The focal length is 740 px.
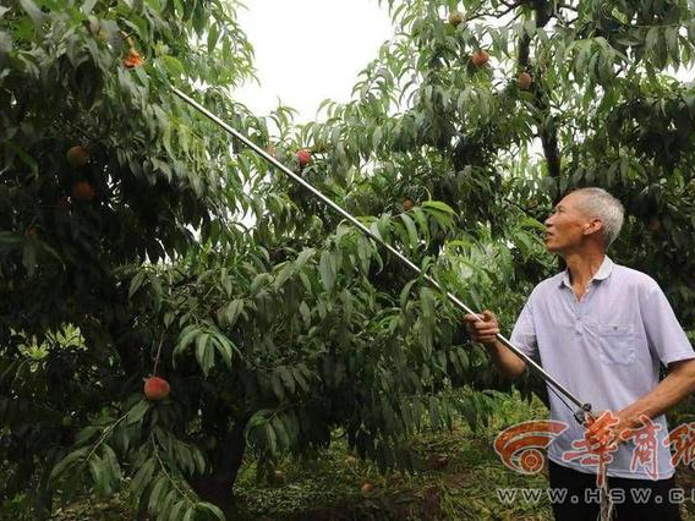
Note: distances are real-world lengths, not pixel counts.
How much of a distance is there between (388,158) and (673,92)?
1.02 metres

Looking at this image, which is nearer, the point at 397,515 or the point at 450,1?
the point at 450,1

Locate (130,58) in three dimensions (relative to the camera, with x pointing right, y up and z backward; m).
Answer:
(-0.49, 0.46, -1.67)

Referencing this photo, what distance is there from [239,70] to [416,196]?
1.35 metres

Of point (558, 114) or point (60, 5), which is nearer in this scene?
point (60, 5)

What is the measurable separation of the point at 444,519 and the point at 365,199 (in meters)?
1.45

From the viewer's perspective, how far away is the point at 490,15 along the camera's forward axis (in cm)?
293

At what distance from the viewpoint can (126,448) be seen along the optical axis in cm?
194

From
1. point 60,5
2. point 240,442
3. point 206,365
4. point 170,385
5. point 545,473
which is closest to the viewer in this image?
point 60,5

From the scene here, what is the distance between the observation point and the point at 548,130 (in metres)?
2.95

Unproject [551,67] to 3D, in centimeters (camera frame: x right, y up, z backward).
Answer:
(72, 68, -264)

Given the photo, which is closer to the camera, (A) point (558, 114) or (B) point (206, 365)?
(B) point (206, 365)

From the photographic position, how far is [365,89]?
2890 mm

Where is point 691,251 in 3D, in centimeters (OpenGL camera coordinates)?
(131, 4, -284)

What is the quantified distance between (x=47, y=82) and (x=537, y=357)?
149 cm

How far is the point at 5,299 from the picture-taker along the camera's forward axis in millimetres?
2375

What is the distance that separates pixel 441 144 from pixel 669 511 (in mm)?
1488

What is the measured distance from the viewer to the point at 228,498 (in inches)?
111

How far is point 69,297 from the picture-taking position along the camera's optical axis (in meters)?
2.08

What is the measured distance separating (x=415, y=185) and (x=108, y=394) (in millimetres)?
1288

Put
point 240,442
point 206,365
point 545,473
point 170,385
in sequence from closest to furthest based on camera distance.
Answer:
point 206,365
point 170,385
point 240,442
point 545,473

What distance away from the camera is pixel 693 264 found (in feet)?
10.1

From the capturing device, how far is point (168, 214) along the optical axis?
2.01 metres
